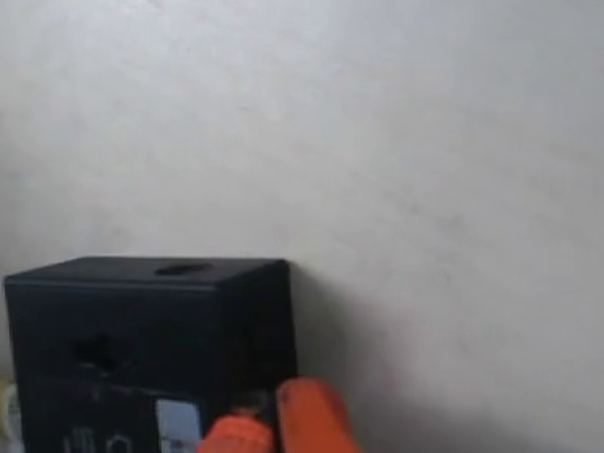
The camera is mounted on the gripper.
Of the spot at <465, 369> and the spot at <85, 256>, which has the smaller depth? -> Going with the spot at <465, 369>.
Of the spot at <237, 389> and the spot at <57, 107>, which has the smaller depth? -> Going with the spot at <237, 389>.
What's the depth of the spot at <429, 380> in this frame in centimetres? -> The depth is 12.0 cm.
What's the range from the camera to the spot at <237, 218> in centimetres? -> Depth: 13.3 cm.
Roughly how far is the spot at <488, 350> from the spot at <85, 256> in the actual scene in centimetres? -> Around 8.3 cm, point to point.
